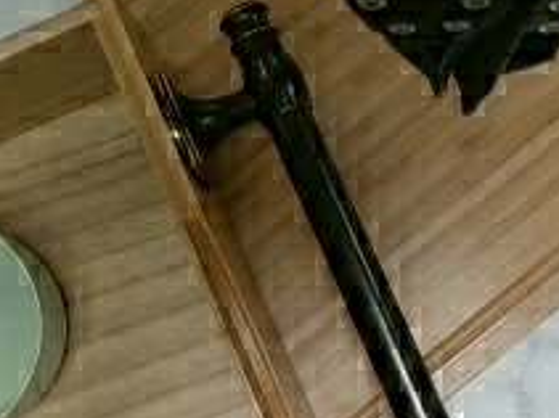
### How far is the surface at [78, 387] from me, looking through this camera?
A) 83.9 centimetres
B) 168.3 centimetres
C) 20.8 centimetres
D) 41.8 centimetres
D)

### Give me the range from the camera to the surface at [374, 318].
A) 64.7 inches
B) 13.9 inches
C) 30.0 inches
B)

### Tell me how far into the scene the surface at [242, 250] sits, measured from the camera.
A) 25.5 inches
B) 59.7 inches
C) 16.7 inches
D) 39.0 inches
C)

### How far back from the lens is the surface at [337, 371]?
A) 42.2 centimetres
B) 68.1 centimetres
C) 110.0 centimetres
A)

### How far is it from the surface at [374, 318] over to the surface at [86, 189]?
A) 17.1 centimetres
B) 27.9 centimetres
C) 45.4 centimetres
A)

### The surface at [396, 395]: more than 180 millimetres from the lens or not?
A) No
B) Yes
B)

